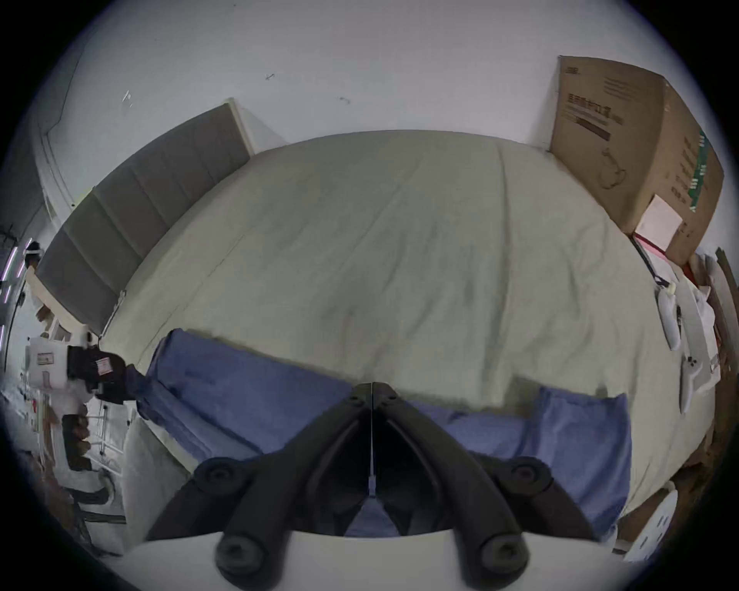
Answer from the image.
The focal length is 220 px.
By what amount is the point at (280, 312) deeper than the point at (408, 368)?
A. 35 millimeters
B. 102 millimeters
C. 60 millimeters
D. 174 millimeters
C. 60 millimeters
Judge whether the point at (237, 324) lies more than 100 millimeters away from the camera.
A. No
B. Yes
B. Yes
Which of these two is further from the camera: the point at (183, 257), the point at (304, 173)?
A. the point at (304, 173)
B. the point at (183, 257)
A. the point at (304, 173)
Looking at this photo, what's the depth of the point at (532, 145)?
A. 365 millimeters
B. 629 millimeters
C. 212 millimeters
B. 629 millimeters
How far off is the point at (183, 257) from the point at (304, 173)?
A. 231 millimeters
B. 401 millimeters
B. 401 millimeters
What's the distance to the point at (352, 151) from the camera position?
A. 319 millimeters
B. 607 millimeters
C. 88 millimeters
D. 167 millimeters
B. 607 millimeters
